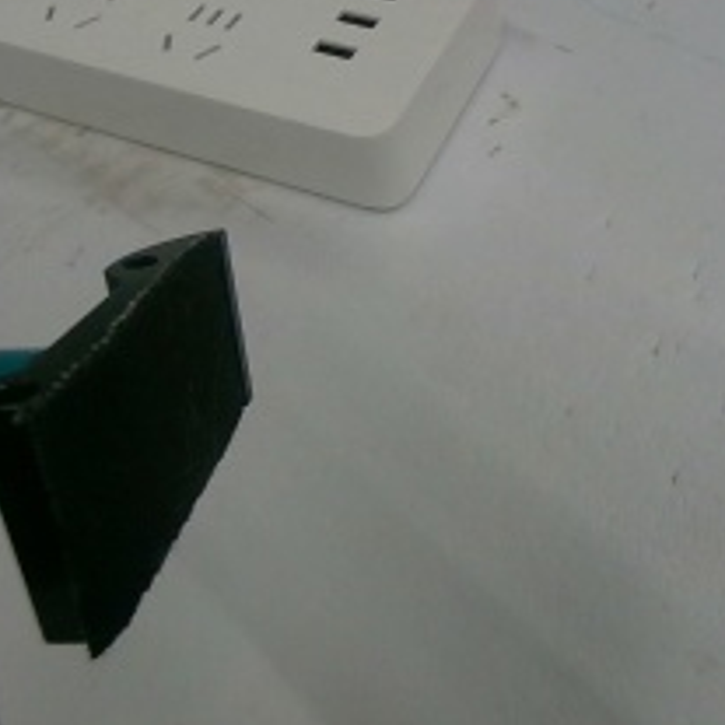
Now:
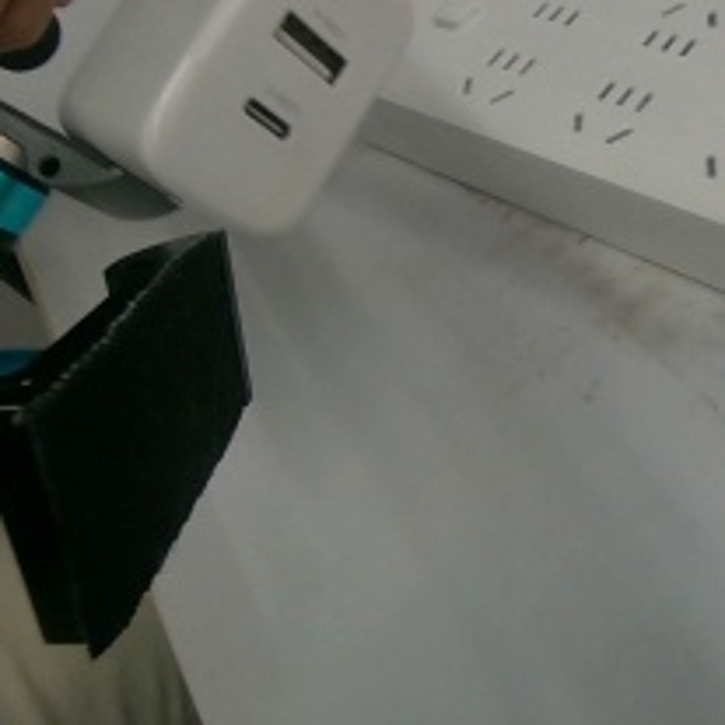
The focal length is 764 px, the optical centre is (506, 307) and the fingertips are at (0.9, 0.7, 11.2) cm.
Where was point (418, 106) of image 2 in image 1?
out of view
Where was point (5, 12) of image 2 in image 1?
out of view
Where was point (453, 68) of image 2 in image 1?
out of view
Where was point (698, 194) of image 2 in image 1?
[153, 65]
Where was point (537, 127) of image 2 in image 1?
[8, 18]
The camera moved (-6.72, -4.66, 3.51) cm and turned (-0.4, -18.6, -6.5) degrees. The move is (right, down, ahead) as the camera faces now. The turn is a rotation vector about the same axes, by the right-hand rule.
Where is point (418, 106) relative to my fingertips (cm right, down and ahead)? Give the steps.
Same point in image 1: out of view, so can't triangulate
Depth ≈ 23.9 cm
Right of the camera = (x − centre x) × depth ÷ focal length = (418 − 506) × 23.9 ÷ 764 = -2.8 cm
Down from the camera = (y − centre y) × depth ÷ focal length = (106 − 307) × 23.9 ÷ 764 = -6.3 cm
From the fingertips = (right, down, depth) − fingertips = (-2.8, -6.3, 23.9) − (0.9, 0.7, 11.2) = (-3.7, -7.0, 12.7) cm
Would closing now pinch that exact spot? no
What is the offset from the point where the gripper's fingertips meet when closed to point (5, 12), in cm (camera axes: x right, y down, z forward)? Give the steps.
Same point in image 1: out of view, so can't triangulate
Depth ≈ 20.0 cm
Right of the camera ≈ -13.3 cm
Down from the camera ≈ -7.8 cm
From the fingertips = (right, down, depth) − fingertips = (-13.3, -7.8, 20.0) − (0.9, 0.7, 11.2) = (-14.2, -8.5, 8.8) cm
Would closing now pinch that exact spot? no
